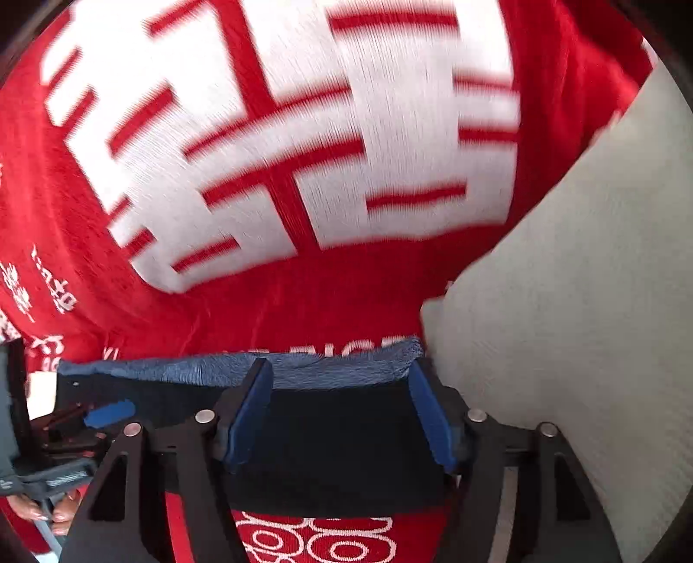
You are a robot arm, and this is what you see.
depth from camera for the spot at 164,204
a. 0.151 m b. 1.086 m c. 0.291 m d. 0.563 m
a
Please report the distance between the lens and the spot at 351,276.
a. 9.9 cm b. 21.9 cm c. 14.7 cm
b
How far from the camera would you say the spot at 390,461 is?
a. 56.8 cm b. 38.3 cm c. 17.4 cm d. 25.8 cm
c
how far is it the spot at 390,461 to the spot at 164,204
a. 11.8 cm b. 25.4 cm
b
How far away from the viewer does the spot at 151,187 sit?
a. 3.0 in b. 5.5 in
b
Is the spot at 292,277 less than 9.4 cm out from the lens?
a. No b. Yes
a
